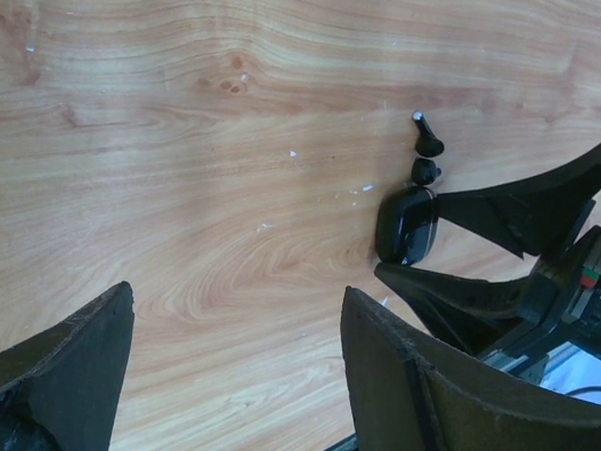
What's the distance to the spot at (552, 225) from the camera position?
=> 30.3 cm
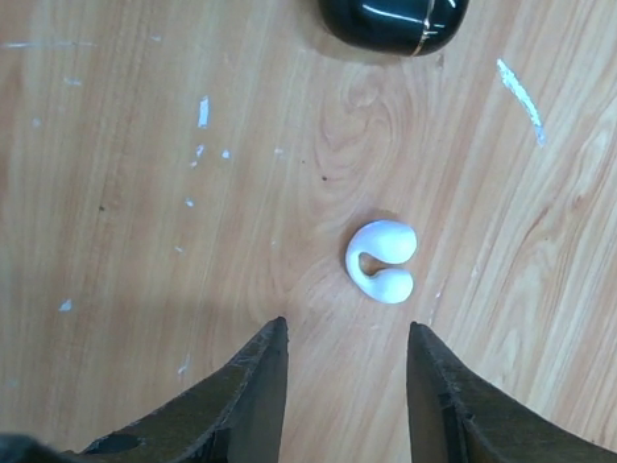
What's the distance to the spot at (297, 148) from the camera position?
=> 18.0 cm
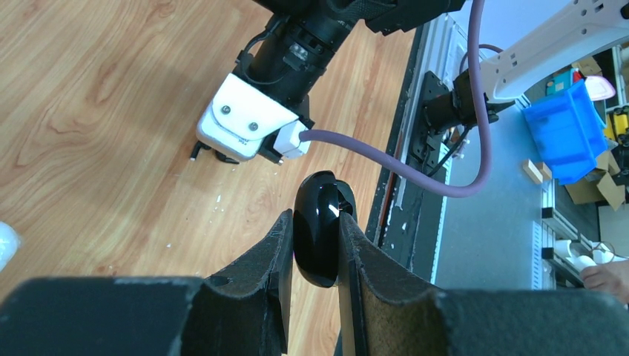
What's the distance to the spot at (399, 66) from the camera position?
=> 59.6 cm
